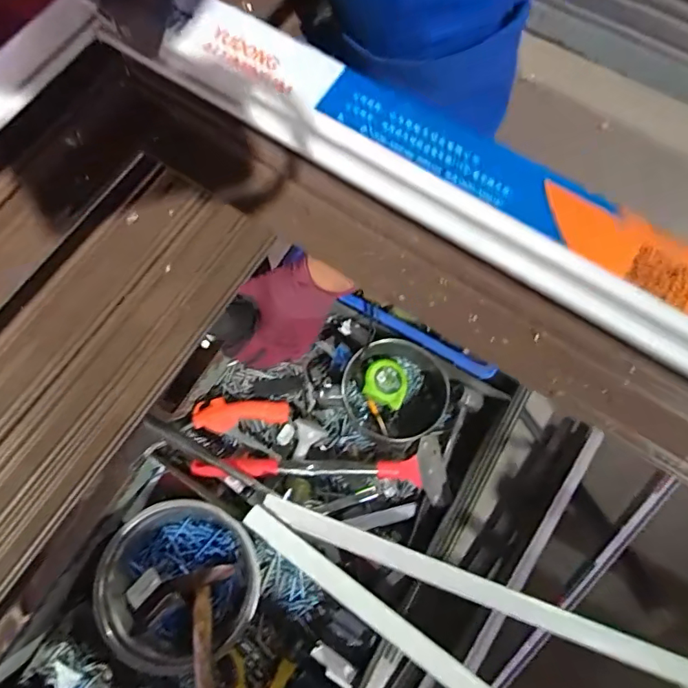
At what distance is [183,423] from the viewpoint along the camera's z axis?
0.70 meters

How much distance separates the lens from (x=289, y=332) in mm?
576

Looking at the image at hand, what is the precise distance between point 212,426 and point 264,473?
10.1cm

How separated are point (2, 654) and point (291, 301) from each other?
22.35 inches

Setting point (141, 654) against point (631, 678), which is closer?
point (141, 654)

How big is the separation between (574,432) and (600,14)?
909 millimetres

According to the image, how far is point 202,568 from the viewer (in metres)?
0.68

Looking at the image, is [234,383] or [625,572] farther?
[625,572]

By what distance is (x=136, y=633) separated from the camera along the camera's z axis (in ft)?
2.11

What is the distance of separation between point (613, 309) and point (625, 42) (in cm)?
63.5

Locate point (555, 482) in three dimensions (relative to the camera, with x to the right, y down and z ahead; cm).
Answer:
(50.9, 33.4, 117.8)

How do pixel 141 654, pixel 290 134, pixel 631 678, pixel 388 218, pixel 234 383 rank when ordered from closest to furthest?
pixel 290 134, pixel 388 218, pixel 141 654, pixel 234 383, pixel 631 678

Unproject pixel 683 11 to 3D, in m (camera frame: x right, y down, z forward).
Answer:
(0.398, -0.391, 0.574)

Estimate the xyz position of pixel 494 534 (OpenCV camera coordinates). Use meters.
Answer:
(0.357, 0.453, 1.162)

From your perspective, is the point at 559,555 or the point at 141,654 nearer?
the point at 141,654

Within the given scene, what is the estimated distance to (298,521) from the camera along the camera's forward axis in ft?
2.10

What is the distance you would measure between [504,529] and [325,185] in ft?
3.71

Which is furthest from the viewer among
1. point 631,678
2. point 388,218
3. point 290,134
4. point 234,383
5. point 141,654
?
point 631,678

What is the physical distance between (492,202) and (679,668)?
687 millimetres

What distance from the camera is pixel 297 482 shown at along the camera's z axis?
713 mm

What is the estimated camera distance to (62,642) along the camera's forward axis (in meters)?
0.67

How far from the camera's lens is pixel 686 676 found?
0.57m

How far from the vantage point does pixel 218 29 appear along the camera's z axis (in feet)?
0.63
